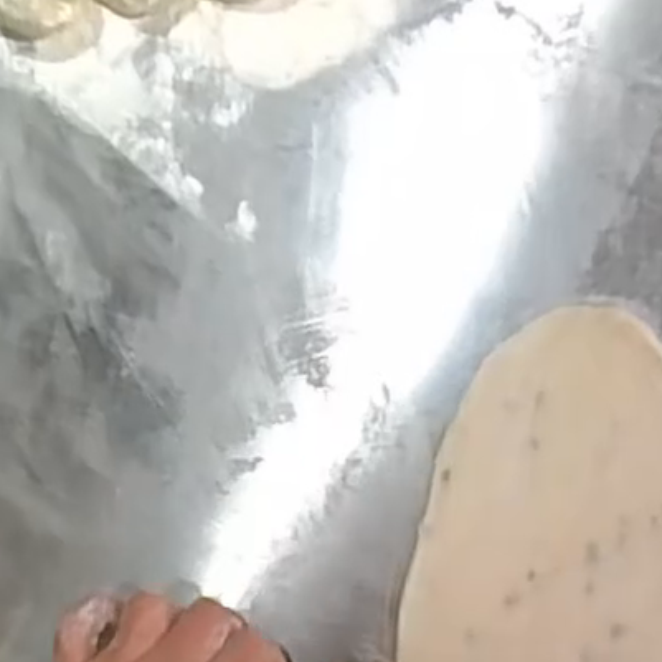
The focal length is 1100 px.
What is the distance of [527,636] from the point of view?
1.551 feet

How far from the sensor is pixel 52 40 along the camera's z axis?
52.1cm

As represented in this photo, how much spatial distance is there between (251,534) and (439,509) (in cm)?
8.6

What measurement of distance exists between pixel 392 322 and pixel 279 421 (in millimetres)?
67

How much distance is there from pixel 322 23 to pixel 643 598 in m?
0.290

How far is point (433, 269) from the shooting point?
49.6 cm

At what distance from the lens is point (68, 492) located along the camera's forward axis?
0.506 meters

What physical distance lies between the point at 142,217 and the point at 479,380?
0.170 m

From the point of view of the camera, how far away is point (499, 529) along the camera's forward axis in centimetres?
47.8

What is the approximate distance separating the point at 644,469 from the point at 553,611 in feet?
0.244

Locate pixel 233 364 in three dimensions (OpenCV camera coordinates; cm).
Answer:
(-4.4, 1.6, 49.6)

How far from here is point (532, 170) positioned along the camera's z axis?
1.626 ft

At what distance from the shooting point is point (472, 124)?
50.0cm

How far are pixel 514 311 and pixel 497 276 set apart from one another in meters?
0.017

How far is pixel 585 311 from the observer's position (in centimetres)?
47.9

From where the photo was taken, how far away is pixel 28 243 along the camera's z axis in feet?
1.694

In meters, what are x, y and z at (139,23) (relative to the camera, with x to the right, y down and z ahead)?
(-0.086, -0.136, 0.518)

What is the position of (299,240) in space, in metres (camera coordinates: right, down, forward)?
(-0.014, -0.039, 0.500)
